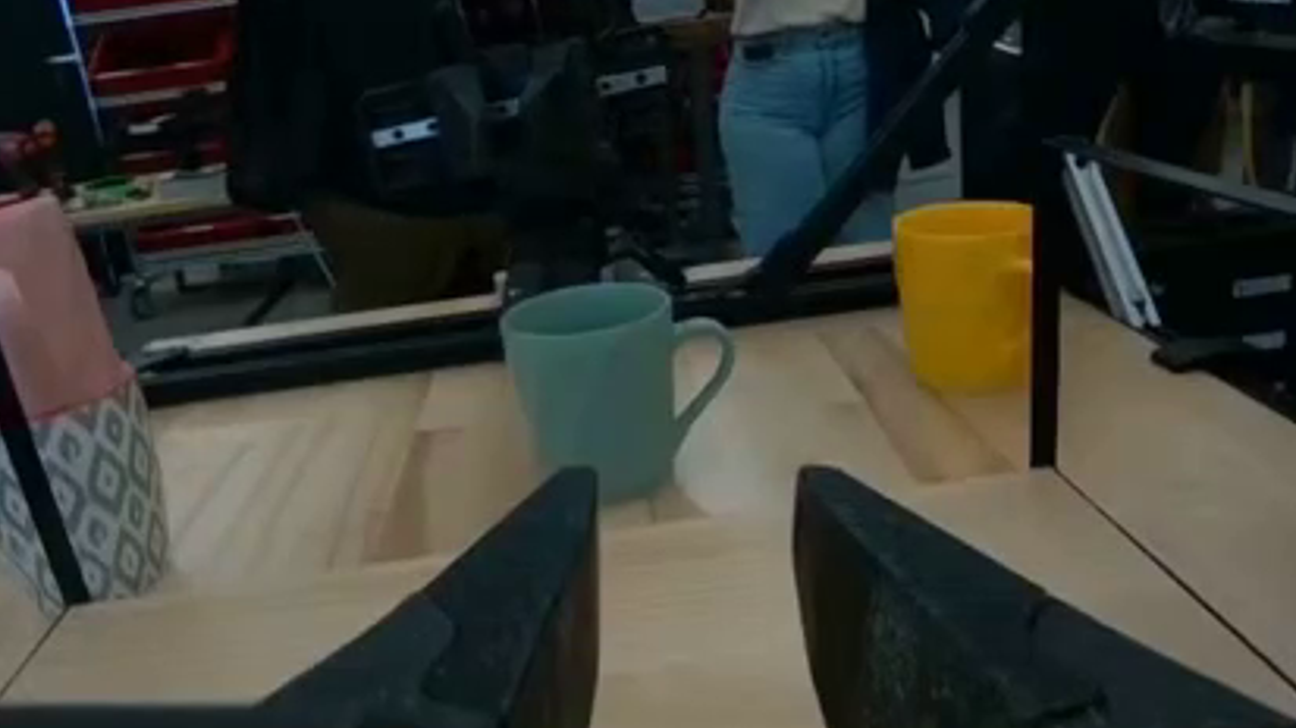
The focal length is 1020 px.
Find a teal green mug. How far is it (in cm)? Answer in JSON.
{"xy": [585, 368], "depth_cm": 51.0}
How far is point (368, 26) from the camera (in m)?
1.151
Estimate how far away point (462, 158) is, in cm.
56.4
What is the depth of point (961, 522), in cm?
39.7
